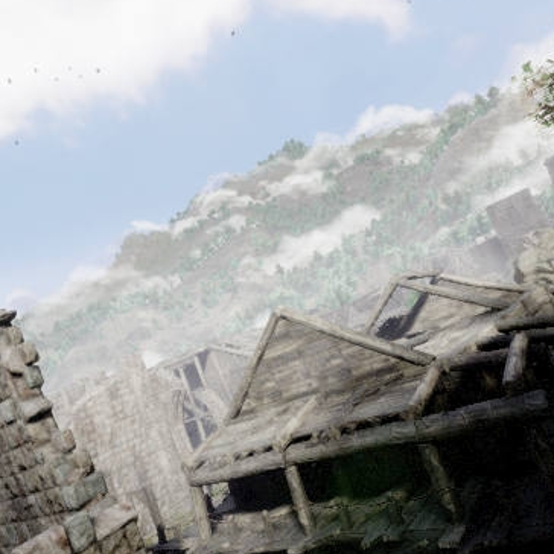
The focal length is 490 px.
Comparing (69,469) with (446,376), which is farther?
(446,376)

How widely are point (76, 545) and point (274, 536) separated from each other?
29.2ft

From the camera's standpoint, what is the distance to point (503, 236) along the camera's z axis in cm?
7058

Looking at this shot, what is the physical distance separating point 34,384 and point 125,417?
83.9 feet

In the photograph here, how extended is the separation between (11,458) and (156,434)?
2588cm

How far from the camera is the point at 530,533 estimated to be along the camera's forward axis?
958 cm

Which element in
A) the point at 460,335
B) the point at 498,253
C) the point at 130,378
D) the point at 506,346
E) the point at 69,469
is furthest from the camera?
the point at 498,253

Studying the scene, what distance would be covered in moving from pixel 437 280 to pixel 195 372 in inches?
1077

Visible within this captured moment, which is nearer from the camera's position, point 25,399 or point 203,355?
point 25,399

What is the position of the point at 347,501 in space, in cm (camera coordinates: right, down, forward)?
(213, 676, 1427)

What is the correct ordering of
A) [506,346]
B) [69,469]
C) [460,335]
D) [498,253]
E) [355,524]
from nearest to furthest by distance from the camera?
[69,469] < [355,524] < [506,346] < [460,335] < [498,253]

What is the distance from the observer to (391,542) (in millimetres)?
11595

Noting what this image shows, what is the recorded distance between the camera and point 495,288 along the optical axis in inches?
986

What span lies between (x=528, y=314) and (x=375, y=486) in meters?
10.4

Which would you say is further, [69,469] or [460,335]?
[460,335]

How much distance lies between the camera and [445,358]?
517 inches

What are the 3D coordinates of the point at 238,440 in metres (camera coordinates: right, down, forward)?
(-1.23, 5.32, 15.46)

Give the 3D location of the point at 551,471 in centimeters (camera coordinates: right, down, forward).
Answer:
(543, 386, 942)

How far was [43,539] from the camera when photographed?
6.18 metres

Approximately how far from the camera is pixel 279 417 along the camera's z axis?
15830 millimetres

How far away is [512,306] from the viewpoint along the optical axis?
65.1 feet

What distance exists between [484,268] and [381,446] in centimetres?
6877

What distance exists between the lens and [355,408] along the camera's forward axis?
13.3 metres
